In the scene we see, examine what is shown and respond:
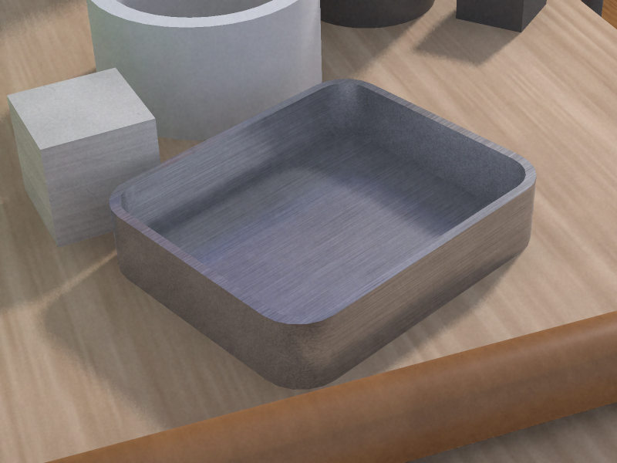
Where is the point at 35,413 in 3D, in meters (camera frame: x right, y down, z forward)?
(-0.079, 0.053, 0.363)

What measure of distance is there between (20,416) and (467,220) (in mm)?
147

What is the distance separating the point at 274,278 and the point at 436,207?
67 millimetres

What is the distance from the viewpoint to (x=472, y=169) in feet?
1.427

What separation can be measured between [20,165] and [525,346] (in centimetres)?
21.7

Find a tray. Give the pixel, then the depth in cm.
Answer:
(322, 228), 42.7 cm

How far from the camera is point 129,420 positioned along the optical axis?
360 mm

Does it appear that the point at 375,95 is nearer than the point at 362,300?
No

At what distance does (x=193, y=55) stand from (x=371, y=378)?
0.170m

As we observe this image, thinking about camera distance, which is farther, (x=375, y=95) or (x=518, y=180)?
(x=375, y=95)

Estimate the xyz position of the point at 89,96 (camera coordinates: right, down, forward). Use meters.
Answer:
(-0.075, -0.046, 0.430)

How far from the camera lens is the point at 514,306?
15.58 inches

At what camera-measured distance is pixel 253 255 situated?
416 millimetres

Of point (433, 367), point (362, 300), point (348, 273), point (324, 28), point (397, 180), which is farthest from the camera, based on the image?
point (324, 28)

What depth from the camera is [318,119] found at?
0.465 m

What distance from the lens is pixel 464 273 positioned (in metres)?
0.398

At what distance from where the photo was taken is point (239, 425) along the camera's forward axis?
322 mm

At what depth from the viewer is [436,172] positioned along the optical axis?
450mm
